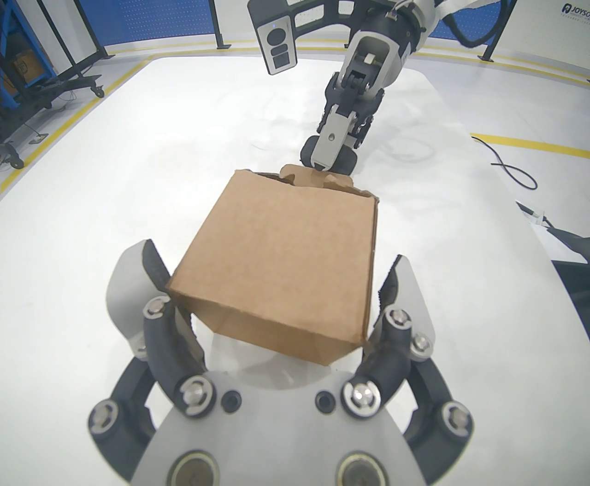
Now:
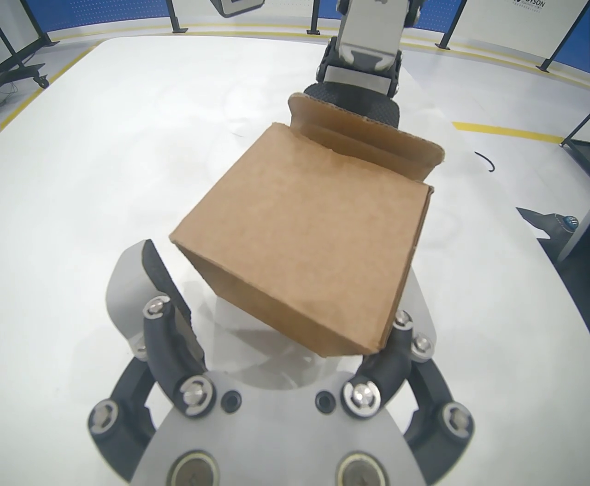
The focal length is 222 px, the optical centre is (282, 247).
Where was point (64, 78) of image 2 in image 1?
[117, 93]
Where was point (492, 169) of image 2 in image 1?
[534, 187]
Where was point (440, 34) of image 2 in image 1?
[483, 46]
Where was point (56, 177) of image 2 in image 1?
[108, 177]
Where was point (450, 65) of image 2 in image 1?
[493, 77]
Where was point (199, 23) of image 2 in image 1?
[242, 40]
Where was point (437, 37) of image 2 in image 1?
[480, 49]
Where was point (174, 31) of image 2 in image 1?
[218, 47]
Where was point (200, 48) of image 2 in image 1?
[236, 67]
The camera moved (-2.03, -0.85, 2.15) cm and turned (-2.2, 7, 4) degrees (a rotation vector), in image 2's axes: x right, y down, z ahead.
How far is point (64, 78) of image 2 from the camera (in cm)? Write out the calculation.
In image 1: (117, 93)
Lens distortion: too large to triangulate
Estimated depth ≈ 30.3 cm
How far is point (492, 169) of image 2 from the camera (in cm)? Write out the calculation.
In image 1: (534, 187)
Lens distortion: too large to triangulate
Estimated depth ≈ 120.1 cm
